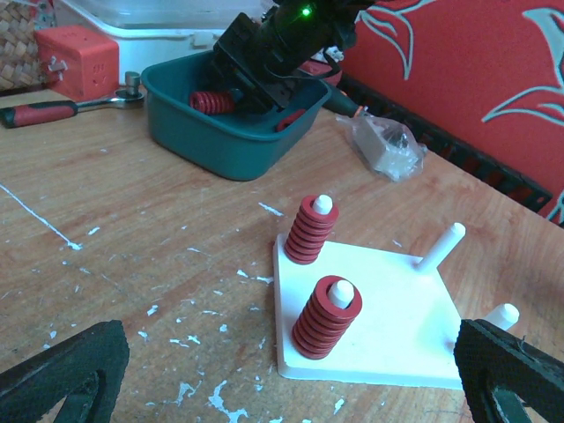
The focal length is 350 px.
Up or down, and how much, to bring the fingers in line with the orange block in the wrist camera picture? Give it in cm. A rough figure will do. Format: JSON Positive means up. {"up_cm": 7}
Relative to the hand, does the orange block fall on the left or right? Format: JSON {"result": "left"}
